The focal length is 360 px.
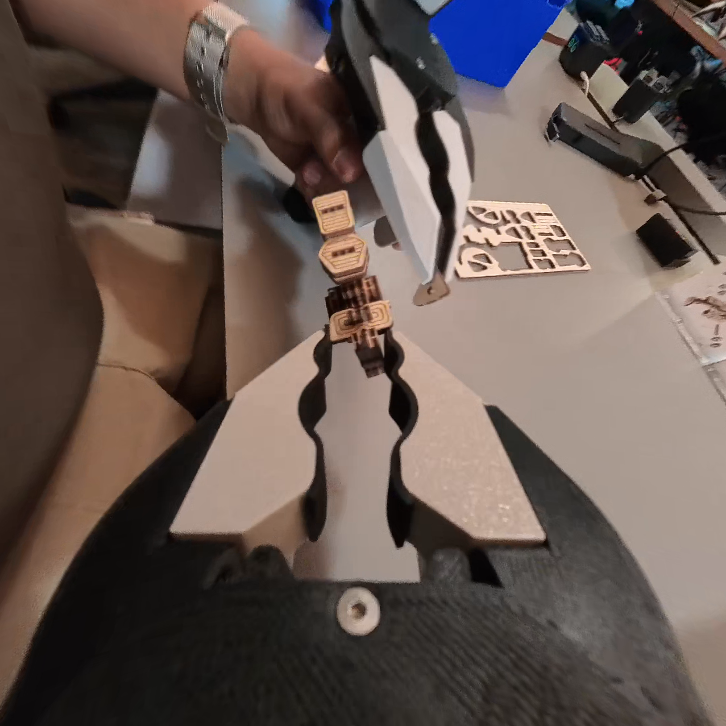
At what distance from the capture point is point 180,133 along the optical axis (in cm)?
67.6

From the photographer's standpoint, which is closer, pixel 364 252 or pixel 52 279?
pixel 364 252

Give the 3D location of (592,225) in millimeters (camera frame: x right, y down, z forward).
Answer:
(258, -156, 407)

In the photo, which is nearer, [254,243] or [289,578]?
[289,578]

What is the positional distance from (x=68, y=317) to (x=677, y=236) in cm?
55.7

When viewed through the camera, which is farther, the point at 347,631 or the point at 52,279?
the point at 52,279

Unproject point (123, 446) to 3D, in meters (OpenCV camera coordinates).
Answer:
(-0.152, 0.052, 0.226)

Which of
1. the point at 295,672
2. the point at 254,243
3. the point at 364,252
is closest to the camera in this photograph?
the point at 295,672

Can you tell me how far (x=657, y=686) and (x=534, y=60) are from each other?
831 mm

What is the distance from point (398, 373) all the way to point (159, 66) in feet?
0.932

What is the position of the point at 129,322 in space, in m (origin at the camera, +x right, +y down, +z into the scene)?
(-0.174, -0.031, 0.266)

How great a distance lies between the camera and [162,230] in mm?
336

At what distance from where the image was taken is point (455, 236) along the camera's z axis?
0.158 meters

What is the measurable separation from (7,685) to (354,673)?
23.9 centimetres

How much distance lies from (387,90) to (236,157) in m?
0.167

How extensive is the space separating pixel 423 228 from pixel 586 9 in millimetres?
3231

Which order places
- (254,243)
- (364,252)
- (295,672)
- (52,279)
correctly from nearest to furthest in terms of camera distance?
1. (295,672)
2. (364,252)
3. (52,279)
4. (254,243)

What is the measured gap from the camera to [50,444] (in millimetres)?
187

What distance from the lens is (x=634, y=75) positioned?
189.6cm

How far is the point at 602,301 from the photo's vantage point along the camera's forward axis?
34.2 centimetres

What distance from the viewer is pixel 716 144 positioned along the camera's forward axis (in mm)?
1521

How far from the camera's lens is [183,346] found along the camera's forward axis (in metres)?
0.288

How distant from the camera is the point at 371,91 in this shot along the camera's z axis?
151 millimetres
